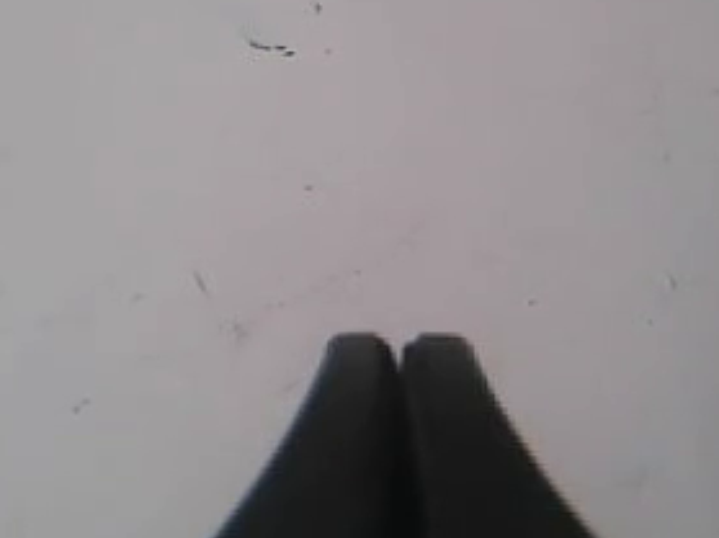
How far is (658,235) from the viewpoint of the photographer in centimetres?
25.7

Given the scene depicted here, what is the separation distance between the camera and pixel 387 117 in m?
0.293

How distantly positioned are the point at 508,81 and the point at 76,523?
133 mm

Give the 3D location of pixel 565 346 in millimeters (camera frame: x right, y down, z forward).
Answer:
(40, 15, 247)

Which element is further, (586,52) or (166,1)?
(166,1)

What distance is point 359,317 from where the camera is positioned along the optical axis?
10.32 inches

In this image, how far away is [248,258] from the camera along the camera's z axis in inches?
10.97

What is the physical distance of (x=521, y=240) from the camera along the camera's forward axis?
0.867 feet

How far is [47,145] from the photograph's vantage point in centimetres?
31.5

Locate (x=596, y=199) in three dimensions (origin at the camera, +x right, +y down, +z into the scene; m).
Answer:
(0.050, -0.015, 0.266)

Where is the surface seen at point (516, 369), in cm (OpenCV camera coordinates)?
(3.0, 1.9, 24.7)

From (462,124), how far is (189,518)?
104 mm

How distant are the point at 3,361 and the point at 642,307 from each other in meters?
0.134

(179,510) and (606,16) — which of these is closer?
(179,510)

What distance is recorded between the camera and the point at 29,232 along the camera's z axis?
0.299m

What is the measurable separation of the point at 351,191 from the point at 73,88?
0.292 ft

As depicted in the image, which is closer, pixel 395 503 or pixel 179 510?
pixel 395 503

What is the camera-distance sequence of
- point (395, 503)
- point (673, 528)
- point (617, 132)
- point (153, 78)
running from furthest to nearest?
point (153, 78) > point (617, 132) > point (673, 528) > point (395, 503)

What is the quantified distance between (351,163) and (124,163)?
5.7cm

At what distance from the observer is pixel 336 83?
304mm

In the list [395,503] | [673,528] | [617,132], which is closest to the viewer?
[395,503]

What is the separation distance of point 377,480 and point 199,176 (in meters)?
0.211

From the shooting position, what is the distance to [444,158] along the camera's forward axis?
0.925ft
